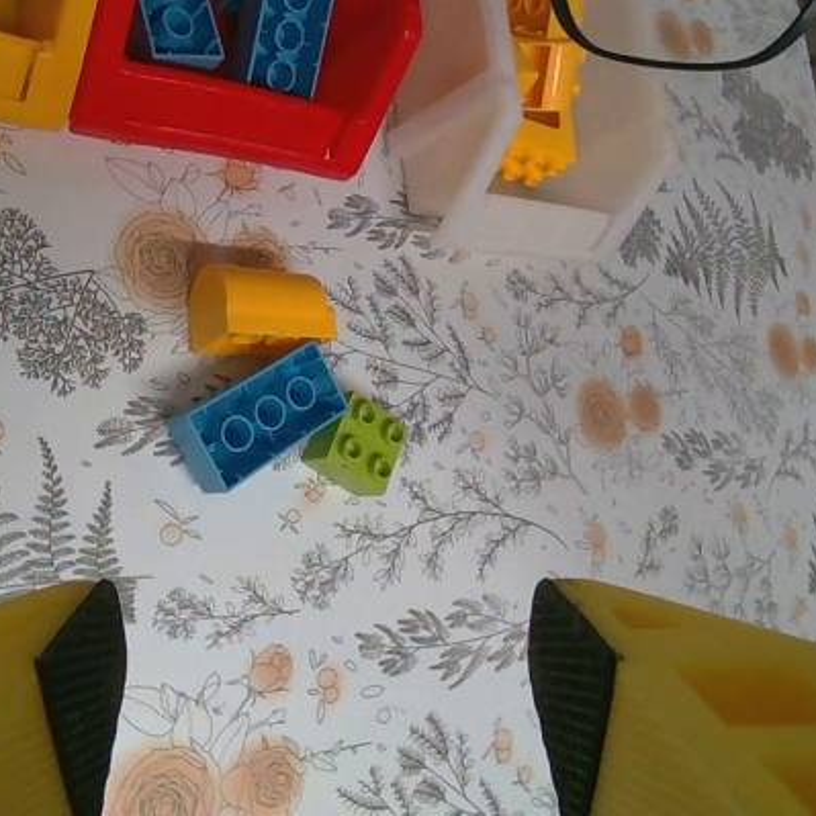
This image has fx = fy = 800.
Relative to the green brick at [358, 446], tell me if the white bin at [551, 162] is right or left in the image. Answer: Right
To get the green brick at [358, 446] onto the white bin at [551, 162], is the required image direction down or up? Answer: Up
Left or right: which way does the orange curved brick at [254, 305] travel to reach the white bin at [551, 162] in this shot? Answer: Right
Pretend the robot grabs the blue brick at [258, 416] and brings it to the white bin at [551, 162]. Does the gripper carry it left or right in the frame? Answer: Right
